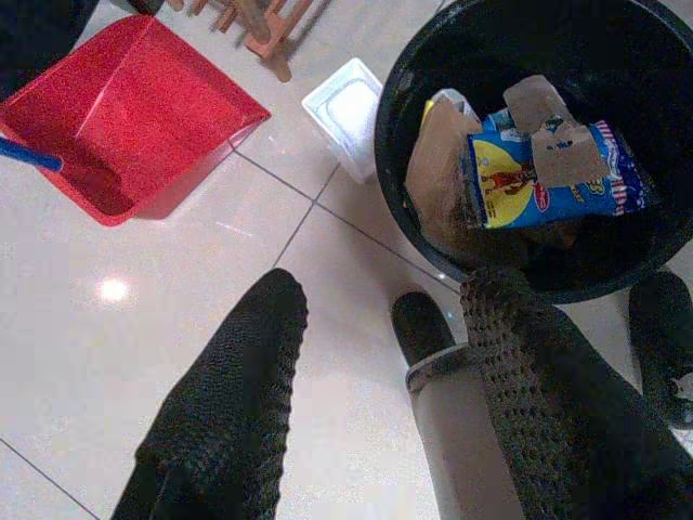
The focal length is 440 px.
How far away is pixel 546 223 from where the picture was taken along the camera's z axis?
1.393 feet

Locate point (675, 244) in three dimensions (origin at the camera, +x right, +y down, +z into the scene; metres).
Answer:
(0.249, -0.012, 0.338)

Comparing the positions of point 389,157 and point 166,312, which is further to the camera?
point 166,312

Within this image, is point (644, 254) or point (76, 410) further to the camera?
point (76, 410)

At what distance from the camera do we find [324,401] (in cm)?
60.2

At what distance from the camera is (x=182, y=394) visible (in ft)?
0.208

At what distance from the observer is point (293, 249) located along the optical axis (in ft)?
2.045

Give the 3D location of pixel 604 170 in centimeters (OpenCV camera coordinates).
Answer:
(23.2, -8.2, 40.3)

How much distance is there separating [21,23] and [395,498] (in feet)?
2.724

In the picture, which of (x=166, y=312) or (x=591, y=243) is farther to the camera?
(x=166, y=312)

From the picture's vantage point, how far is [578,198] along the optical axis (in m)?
0.422

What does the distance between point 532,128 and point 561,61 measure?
7.2 centimetres

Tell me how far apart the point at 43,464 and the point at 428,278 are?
24.71 inches

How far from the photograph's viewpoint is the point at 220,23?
0.604 metres

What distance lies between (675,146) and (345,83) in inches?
14.95

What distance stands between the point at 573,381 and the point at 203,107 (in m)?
0.671

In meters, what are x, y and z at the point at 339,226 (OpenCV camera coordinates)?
(-0.016, -0.046, 0.611)

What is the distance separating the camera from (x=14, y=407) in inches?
26.18

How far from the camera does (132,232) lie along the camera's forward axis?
2.150 feet

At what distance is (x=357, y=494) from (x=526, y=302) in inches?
23.30

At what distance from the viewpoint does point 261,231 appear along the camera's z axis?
63.1cm
